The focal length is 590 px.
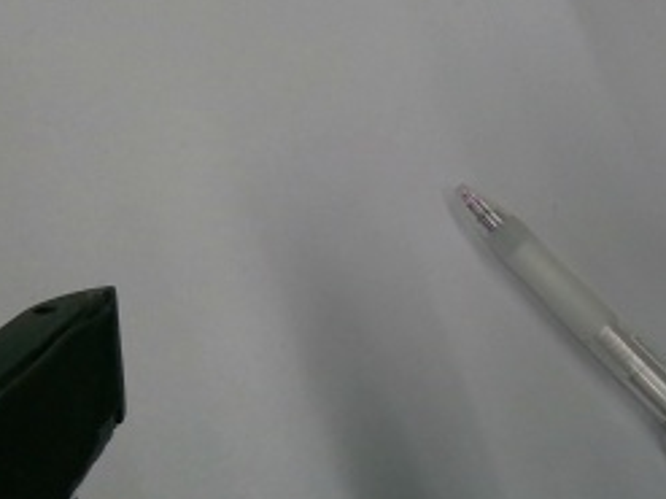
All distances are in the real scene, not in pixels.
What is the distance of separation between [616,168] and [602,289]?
0.118 feet

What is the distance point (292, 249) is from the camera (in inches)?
6.57

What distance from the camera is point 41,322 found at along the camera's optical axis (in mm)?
75

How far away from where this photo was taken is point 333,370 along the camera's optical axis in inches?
6.27

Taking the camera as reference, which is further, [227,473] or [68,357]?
[227,473]

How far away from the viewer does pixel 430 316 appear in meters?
0.161

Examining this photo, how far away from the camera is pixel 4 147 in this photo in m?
0.177

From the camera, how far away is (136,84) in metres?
0.179

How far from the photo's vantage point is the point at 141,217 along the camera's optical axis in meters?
0.171

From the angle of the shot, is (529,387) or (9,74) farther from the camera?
(9,74)

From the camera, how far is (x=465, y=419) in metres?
0.155

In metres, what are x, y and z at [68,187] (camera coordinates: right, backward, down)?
(-0.078, -0.174, -0.018)

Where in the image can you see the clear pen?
(564, 295)

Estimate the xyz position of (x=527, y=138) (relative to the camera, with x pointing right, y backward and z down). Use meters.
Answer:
(0.057, -0.171, -0.032)

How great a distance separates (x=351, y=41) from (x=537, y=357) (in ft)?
0.352

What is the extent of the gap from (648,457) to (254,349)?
0.109 m

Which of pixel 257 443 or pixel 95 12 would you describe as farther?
pixel 95 12

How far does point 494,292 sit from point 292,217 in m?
0.061
